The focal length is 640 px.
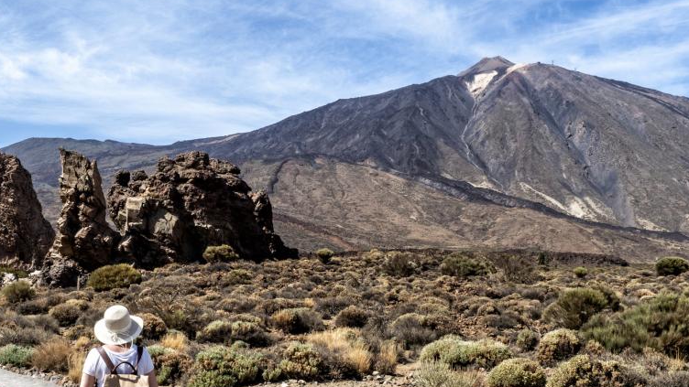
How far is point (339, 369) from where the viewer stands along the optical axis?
39.7ft

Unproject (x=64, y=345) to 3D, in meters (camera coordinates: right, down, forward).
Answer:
(-5.92, 3.22, 13.06)

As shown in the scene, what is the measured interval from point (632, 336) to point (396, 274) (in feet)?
71.6

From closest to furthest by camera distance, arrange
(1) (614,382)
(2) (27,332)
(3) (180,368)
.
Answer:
(1) (614,382) < (3) (180,368) < (2) (27,332)

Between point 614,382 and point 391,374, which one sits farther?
point 391,374

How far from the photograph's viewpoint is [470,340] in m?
14.6

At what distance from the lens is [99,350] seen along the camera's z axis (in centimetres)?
458

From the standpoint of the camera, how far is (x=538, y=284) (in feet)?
92.5

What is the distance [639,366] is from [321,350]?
578 centimetres

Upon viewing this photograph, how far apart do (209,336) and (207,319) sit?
2.21 metres

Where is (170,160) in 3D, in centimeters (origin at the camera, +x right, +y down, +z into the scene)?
(-1121, -211, 4068)

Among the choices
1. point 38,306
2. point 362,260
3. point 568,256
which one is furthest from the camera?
point 568,256

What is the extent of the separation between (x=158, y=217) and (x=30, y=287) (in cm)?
1113

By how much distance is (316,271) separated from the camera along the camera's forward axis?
33156 mm

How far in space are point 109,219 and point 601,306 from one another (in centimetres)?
3252

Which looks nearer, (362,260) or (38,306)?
(38,306)

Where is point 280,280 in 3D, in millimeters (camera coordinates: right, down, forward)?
(-2843, 3865, 28226)

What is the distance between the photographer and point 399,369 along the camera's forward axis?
512 inches

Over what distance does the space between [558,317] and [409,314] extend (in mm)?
3756

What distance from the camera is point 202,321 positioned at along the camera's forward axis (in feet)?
55.8

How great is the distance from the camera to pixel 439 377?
7395 millimetres

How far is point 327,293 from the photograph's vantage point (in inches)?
948

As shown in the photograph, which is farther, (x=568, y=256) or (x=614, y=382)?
(x=568, y=256)
